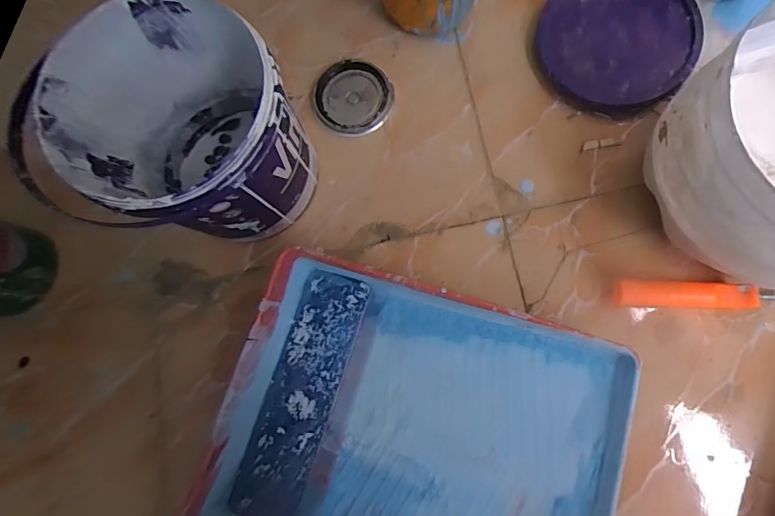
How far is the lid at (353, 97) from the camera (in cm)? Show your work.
Endpoints: (312, 97), (394, 97)
Actual span ≈ 10.0 cm
Span in the image = 394 − 312 = 82 px
Focal length ≈ 460 px
Distance from the camera = focal length × actual span / span in the image = 460 × 10.0 / 82 = 56.1 cm
